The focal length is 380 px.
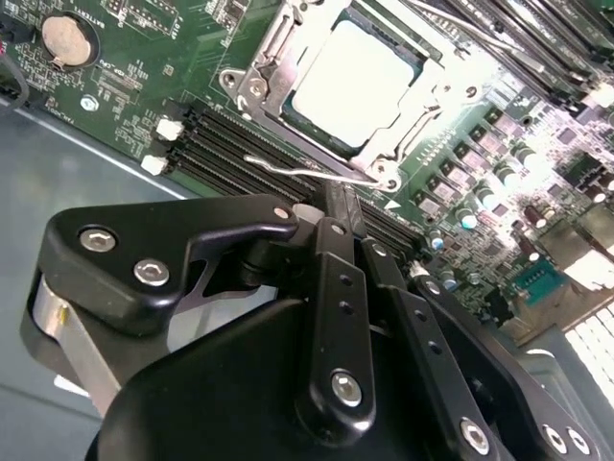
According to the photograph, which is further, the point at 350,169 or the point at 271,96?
the point at 350,169

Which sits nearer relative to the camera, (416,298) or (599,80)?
(416,298)

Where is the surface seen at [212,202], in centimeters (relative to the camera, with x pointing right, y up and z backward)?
(-2.5, 0.7, -10.2)

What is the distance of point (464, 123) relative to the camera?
179mm

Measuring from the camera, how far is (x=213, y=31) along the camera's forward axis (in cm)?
16.2

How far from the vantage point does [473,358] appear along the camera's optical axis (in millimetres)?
97

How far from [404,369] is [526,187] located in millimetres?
157

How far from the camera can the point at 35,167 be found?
0.190 m

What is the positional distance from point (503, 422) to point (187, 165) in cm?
16.7

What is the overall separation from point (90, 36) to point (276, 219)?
127 millimetres

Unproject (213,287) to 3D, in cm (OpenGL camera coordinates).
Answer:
(-2.5, -1.6, -10.3)

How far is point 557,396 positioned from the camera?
17.5cm

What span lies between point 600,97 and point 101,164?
8.75 inches

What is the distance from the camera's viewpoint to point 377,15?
0.498ft

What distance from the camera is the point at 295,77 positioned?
0.164 meters

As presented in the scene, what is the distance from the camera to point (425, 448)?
0.216ft
